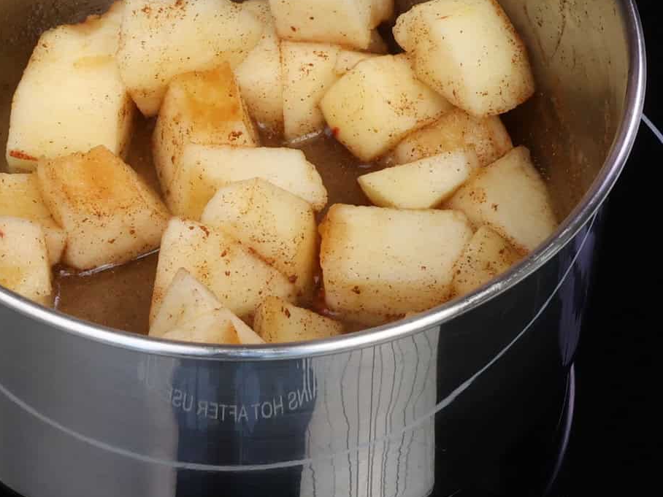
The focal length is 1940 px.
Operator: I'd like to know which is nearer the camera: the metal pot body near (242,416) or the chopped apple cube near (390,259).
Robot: metal pot body
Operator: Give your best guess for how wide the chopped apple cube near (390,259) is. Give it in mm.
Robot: 24
